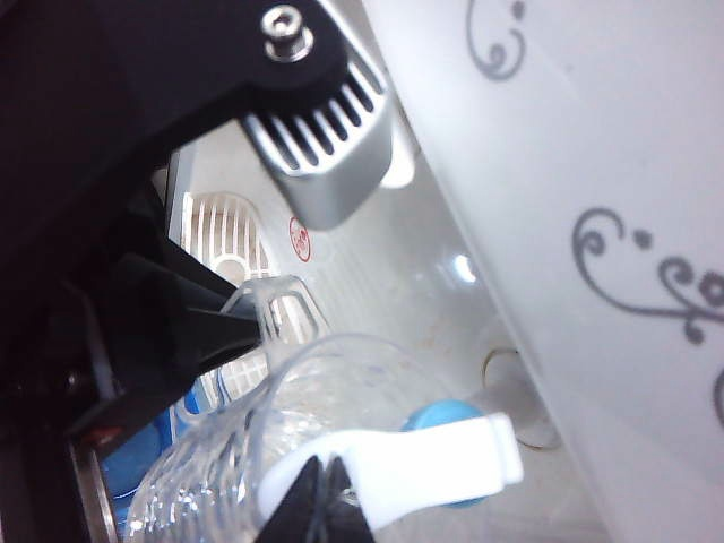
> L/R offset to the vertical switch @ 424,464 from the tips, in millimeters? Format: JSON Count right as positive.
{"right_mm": 20}
